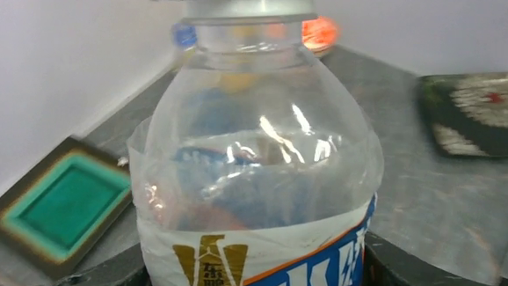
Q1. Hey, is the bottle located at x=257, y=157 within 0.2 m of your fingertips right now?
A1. Yes

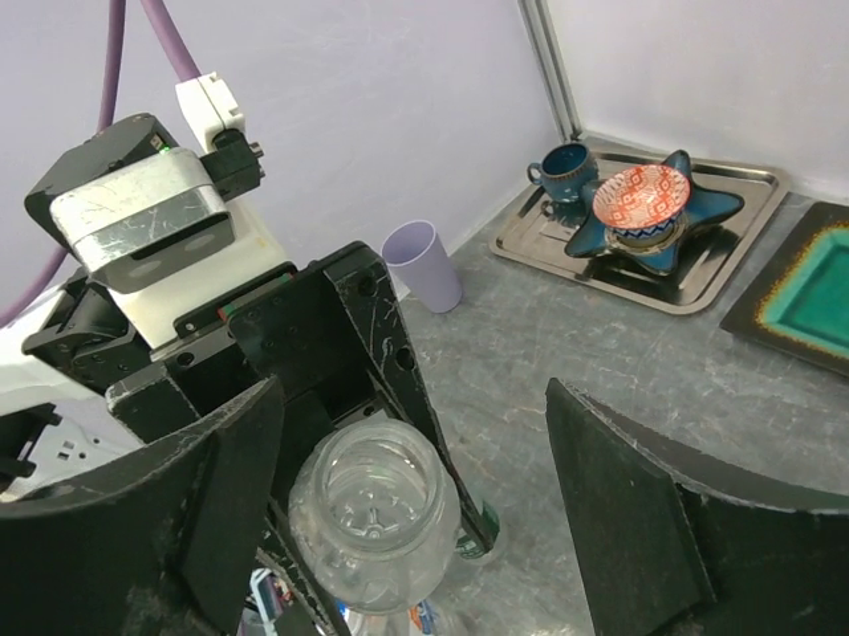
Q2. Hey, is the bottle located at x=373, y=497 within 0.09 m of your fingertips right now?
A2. Yes

